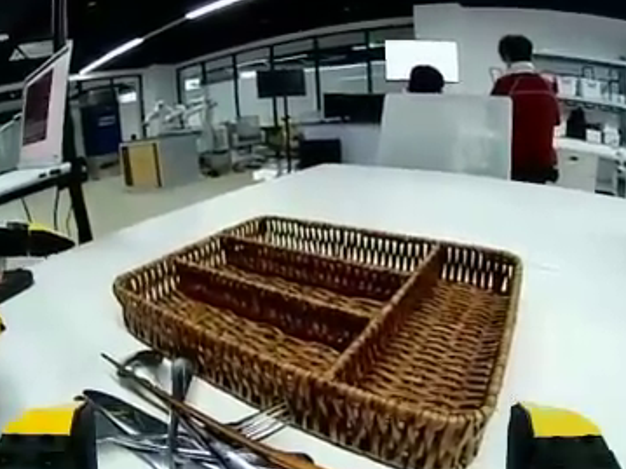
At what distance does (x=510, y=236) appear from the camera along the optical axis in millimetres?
551

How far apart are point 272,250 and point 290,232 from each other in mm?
84

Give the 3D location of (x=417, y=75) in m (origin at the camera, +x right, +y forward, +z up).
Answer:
(0.670, 2.143, 1.011)

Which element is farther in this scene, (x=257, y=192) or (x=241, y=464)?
(x=257, y=192)

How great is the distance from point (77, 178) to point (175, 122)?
5.21 meters

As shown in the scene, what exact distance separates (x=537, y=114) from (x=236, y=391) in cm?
220.2

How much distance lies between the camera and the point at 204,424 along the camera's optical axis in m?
0.21

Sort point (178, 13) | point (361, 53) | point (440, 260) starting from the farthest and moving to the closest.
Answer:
point (361, 53), point (178, 13), point (440, 260)

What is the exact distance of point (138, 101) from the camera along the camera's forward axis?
5.62 metres

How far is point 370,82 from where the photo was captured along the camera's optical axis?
517.5 cm

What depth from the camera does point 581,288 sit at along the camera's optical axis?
367 mm

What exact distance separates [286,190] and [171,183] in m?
4.45

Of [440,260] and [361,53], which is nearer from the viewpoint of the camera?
[440,260]

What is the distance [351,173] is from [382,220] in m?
0.52

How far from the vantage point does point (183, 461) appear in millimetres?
190

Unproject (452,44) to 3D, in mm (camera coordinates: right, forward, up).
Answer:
(1219, 2754, 1654)

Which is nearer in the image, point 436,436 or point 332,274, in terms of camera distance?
point 436,436

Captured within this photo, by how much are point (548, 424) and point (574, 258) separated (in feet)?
1.65

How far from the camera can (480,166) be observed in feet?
3.53

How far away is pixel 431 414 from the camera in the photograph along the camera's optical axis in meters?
0.17

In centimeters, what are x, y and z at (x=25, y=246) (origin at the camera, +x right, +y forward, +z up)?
(-22.7, 22.9, -0.6)

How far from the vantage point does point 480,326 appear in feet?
1.03

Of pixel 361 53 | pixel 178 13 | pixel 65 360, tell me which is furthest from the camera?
pixel 361 53
